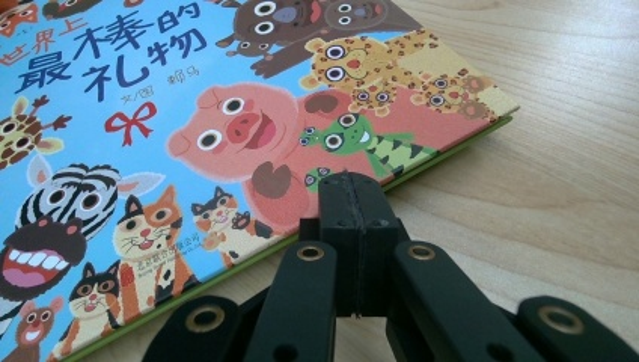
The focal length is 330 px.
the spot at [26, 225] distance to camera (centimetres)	11.3
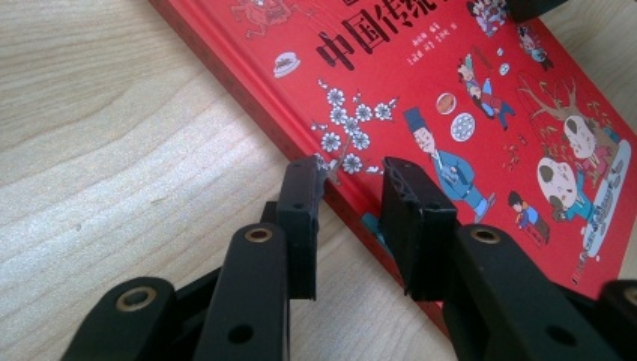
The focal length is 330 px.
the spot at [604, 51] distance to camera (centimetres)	23.1
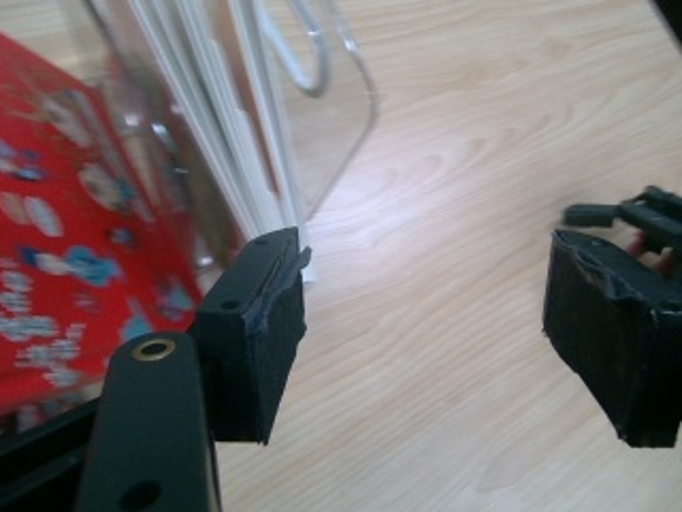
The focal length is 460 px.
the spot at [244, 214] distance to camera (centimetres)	16.8
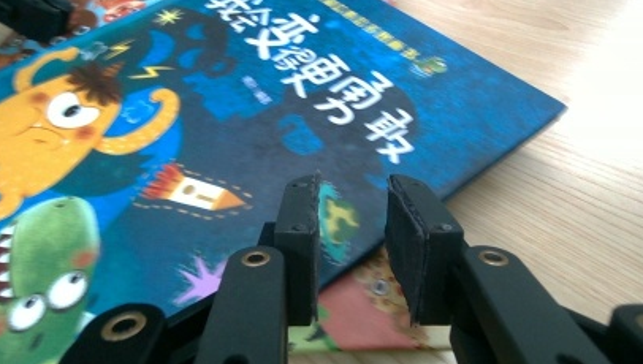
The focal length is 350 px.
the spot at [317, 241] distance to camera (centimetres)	7.9
